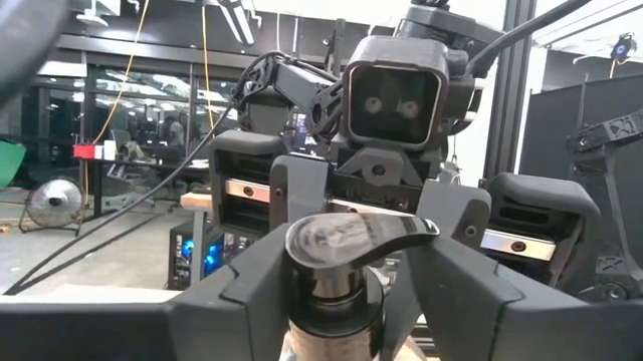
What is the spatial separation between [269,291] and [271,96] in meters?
0.42

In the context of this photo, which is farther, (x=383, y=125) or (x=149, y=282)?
(x=149, y=282)

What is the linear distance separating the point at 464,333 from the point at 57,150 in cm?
582.1

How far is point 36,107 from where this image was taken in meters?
4.47

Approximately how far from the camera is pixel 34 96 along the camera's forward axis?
446.4cm

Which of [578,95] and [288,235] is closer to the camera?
[288,235]

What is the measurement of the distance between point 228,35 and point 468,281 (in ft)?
16.29

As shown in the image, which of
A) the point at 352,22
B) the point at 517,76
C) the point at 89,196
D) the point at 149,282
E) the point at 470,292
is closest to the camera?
the point at 470,292

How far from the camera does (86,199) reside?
12.295ft

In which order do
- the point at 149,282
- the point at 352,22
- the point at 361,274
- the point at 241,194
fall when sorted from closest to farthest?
the point at 361,274
the point at 241,194
the point at 149,282
the point at 352,22

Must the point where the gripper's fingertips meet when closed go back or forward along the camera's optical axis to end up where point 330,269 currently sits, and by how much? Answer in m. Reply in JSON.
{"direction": "back", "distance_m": 0.031}

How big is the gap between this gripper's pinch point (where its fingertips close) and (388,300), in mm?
26

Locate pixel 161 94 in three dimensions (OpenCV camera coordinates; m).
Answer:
(-2.248, -1.234, 4.481)

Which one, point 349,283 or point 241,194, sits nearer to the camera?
point 349,283

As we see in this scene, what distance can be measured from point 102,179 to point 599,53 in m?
6.66

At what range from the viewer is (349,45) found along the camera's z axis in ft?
14.41

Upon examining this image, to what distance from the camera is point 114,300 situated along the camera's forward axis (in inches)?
23.21

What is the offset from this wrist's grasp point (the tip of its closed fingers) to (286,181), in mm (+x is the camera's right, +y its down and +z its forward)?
(-27, -20, 45)

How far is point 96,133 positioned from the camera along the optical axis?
447.9cm

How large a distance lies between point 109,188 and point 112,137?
0.69 m

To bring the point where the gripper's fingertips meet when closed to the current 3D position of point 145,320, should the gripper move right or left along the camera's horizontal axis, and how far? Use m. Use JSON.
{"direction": "left", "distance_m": 0.029}

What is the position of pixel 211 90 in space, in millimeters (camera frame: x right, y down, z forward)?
(-1546, -1284, 4476)

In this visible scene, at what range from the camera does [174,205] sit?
15.119 feet

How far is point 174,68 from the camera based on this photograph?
14.604 ft

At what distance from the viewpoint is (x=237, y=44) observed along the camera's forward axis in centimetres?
441.3

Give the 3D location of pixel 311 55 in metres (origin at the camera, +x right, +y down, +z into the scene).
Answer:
(-0.160, -1.765, 4.472)

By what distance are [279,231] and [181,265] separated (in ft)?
7.73
